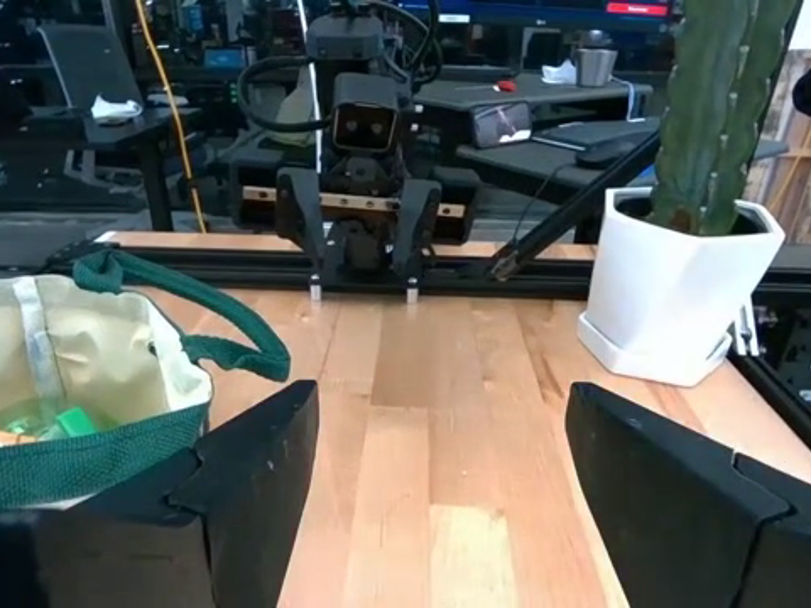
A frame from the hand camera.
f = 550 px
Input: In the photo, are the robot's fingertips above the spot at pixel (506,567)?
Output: Yes
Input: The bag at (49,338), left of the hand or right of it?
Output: Left
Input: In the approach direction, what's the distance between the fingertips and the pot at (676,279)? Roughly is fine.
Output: About 13 in
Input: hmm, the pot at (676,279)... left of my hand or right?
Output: Right
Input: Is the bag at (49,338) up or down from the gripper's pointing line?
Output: Down
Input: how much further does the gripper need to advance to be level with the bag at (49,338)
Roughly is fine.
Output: About 6 in
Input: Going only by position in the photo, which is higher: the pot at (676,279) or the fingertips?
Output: The pot at (676,279)
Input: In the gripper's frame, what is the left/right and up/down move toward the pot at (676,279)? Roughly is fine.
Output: 8 in right, then 3 in down
